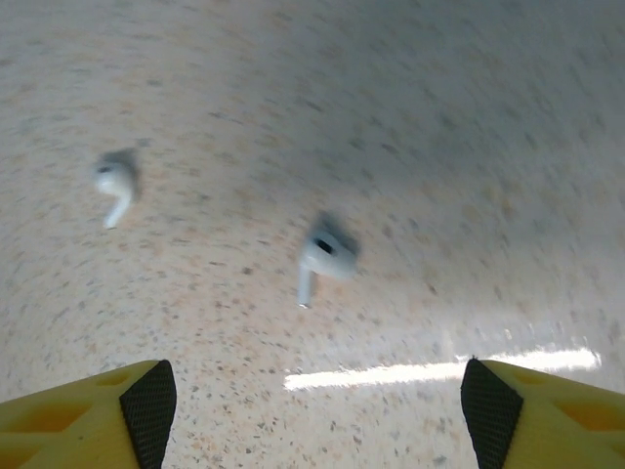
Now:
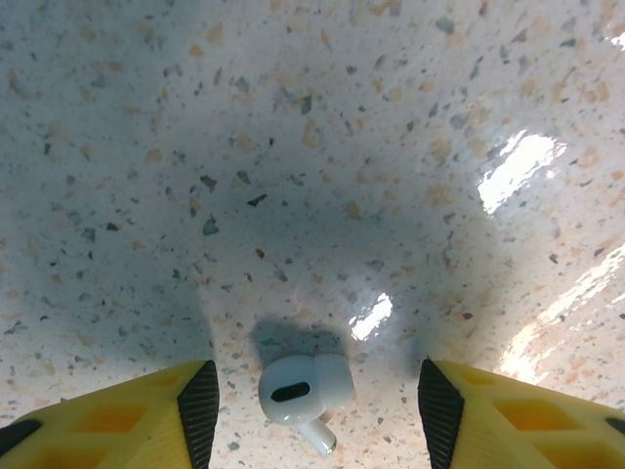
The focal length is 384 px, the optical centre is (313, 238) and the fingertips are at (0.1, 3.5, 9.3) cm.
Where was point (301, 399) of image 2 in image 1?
[323, 253]
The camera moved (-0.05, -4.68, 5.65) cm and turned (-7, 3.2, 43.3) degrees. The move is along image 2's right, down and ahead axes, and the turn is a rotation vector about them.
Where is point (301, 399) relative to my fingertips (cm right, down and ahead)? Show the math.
Same point in image 1: (323, 253)
Lens distortion: small
With the camera's turn undone = (323, 253) rotated by (7, -3.2, -43.3) degrees = (294, 207)
Shift in y = 207 - 399 = -192 px
Pixels from centre = 207 - 238 = -31 px
Depth = (focal length * move down - pixels from centre * move ahead) / shift = (384 * (-4.68) - (-31) * 5.65) / (-192) = (-1797.12 - (-175.15)) / (-192) = -1621.97 / (-192) = 8.4 cm
Right of the camera = (x - centre x) * depth / focal length = (301 - 313) * 8.4 / 384 = -0.3 cm
Down from the camera = (y - centre y) * depth / focal length = (399 - 238) * 8.4 / 384 = 3.5 cm
Offset = (right, down, depth) - fingertips = (-0.3, 3.5, 8.4) - (0.1, 3.5, 9.3) = (-0.4, 0.0, -0.9) cm
Is that point where the fingertips would close? yes
